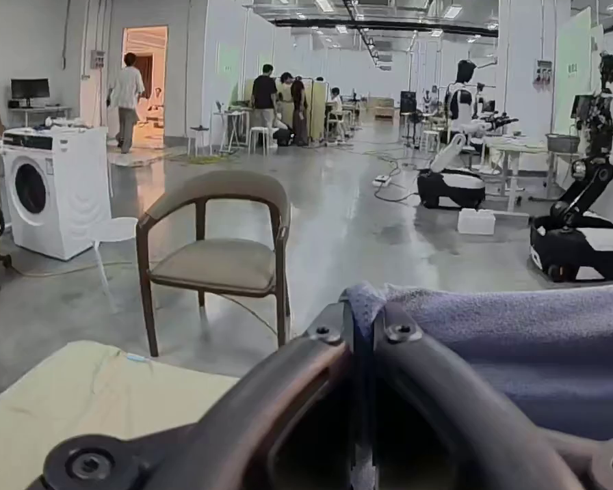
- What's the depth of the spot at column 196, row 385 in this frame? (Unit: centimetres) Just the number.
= 90.3
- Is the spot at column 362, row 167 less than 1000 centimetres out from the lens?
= yes
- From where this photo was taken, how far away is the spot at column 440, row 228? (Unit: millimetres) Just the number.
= 3347
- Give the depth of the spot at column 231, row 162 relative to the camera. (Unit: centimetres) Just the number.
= 595.4
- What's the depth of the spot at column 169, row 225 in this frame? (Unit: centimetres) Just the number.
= 317.4
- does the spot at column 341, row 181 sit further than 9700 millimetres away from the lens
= no
